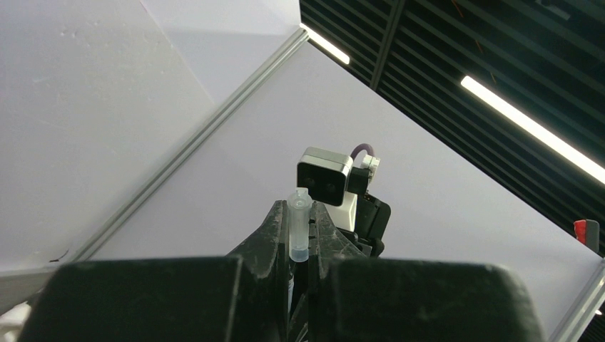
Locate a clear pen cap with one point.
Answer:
[300, 228]

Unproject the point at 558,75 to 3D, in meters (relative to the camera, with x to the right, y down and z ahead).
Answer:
(1.471, -0.559, 1.750)

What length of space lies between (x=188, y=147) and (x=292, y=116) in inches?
12.16

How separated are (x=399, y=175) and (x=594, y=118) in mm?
1729

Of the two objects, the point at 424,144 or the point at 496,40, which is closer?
the point at 424,144

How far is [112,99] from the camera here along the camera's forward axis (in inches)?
22.85

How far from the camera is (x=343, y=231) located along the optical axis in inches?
9.61

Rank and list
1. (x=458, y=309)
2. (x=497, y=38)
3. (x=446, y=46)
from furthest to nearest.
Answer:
1. (x=446, y=46)
2. (x=497, y=38)
3. (x=458, y=309)

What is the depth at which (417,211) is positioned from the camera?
0.82m

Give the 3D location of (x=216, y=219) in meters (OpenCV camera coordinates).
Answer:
(-0.234, 0.128, 0.841)

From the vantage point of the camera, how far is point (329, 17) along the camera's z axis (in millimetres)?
2810

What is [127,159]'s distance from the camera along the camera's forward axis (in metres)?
0.73

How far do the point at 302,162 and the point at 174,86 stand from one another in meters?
0.56

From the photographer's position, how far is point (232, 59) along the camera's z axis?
788 millimetres

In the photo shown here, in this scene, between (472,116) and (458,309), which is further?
(472,116)

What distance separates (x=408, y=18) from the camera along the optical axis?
2229mm

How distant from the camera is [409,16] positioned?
2198 millimetres

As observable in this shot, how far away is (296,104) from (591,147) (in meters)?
2.07
